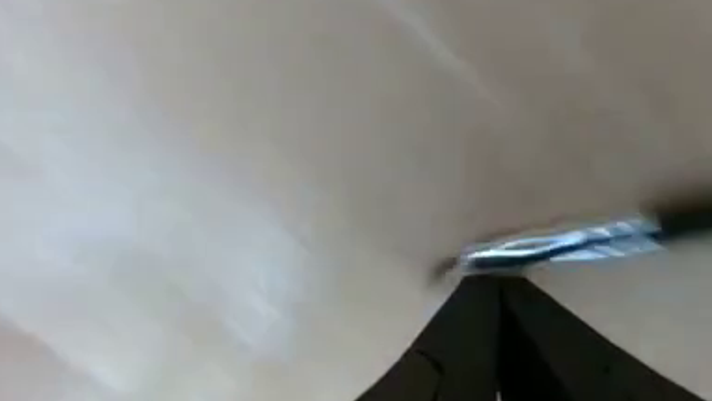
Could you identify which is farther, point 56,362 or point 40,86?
point 56,362

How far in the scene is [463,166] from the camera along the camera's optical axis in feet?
0.295

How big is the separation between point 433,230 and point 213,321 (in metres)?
0.056

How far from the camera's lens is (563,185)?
88 millimetres

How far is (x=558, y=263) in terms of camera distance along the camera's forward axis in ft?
0.317

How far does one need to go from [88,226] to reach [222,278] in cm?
2.7

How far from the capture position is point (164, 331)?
0.136 meters

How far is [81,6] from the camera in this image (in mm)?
93

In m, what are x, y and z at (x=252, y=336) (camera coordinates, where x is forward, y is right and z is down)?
(0.130, -0.021, 0.028)

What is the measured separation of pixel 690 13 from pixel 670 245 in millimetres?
36

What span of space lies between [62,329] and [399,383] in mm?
105

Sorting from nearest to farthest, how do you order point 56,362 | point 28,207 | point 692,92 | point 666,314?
1. point 692,92
2. point 666,314
3. point 28,207
4. point 56,362

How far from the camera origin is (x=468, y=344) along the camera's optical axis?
0.248 ft

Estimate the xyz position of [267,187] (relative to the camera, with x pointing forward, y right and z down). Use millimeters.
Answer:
(104, -14, -2)

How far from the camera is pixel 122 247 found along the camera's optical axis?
0.123m

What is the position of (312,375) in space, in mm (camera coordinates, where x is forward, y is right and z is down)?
(133, -9, 38)

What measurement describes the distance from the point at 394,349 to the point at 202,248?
42 millimetres

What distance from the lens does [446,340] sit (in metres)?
0.077

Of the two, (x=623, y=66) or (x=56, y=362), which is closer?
(x=623, y=66)

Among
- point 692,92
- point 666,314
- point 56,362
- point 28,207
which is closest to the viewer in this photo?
point 692,92

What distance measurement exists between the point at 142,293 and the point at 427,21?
0.085 metres

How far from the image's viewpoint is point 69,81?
0.102 meters
